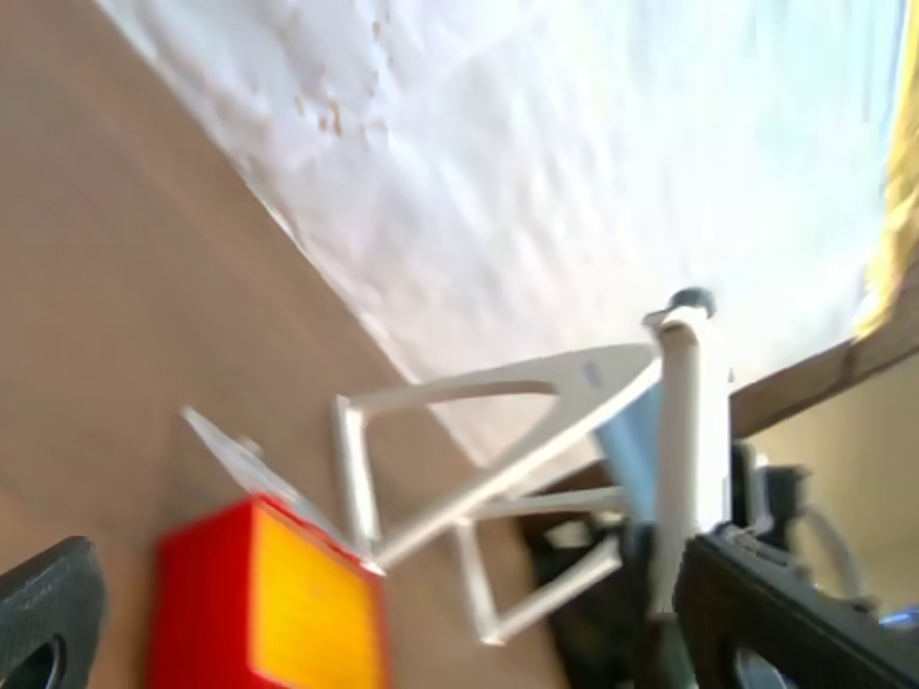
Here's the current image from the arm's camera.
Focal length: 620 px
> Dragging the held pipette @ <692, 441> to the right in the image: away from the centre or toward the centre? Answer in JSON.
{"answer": "away from the centre"}
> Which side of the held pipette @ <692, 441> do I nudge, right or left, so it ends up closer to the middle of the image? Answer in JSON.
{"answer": "right"}
